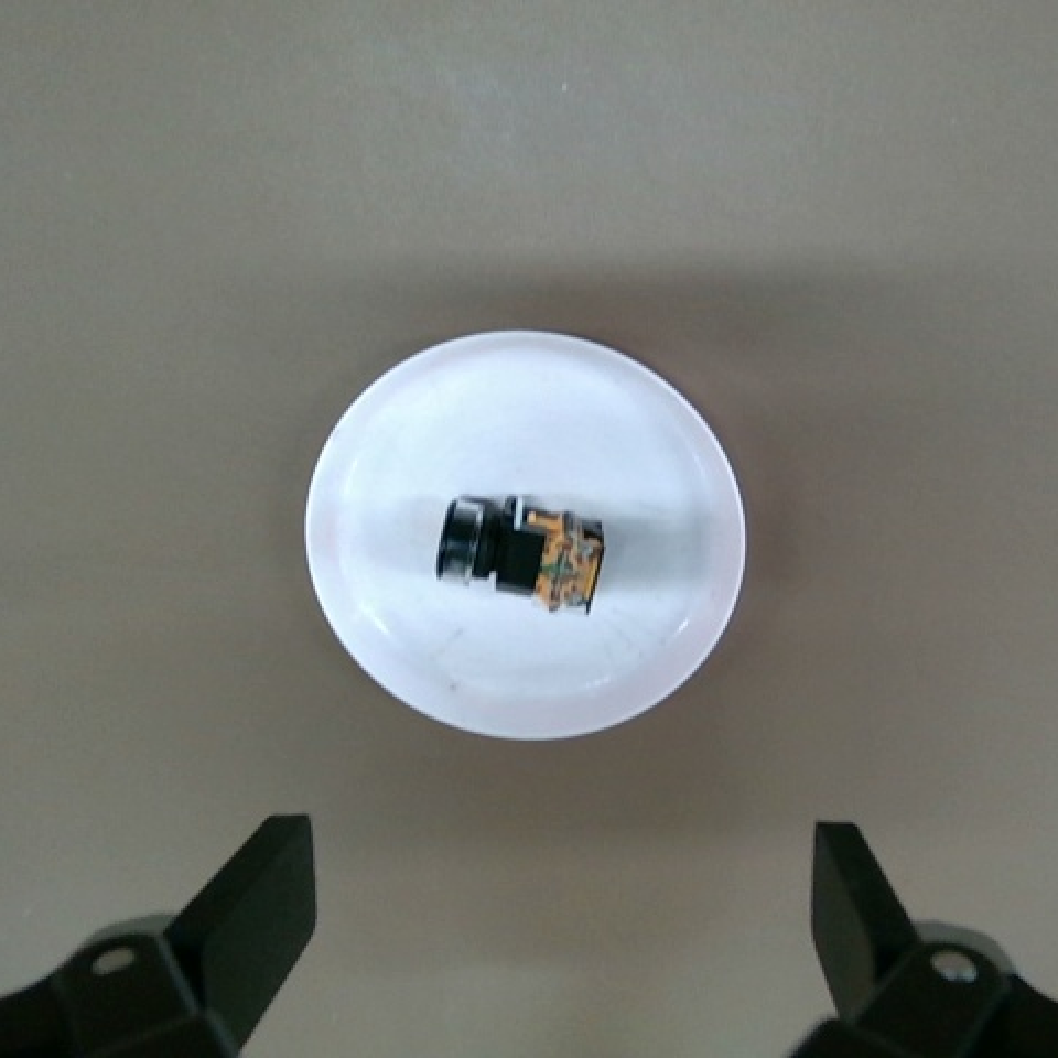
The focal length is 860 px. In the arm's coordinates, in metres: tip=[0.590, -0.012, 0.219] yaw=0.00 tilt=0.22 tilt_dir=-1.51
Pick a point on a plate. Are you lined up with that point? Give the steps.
Plate: at (556, 419)
Going straight down, the gripper lands at: (587, 502)
Gap right in the image ≈ -0.012 m
Gap up in the image ≈ 0.037 m
Image right, in the arm's axes = (cos(yaw), sin(yaw)) = (cos(0.00), sin(0.00)) = (1.000, 0.000)
Image up, in the arm's axes = (-sin(yaw), cos(yaw)) = (0.000, 1.000)
Move = gap right · image right + gap up · image up = -0.012 · (1.000, 0.000) + 0.037 · (0.000, 1.000) = (-0.012, 0.037) m
New position = tip + move = (0.590, -0.012) + (-0.012, 0.037) = (0.578, 0.025) m
Distance to move = √((-0.012)² + 0.037²) = 0.039 m
Lined up (within 0.02 m)? 0.039 ≥ 0.02, so no
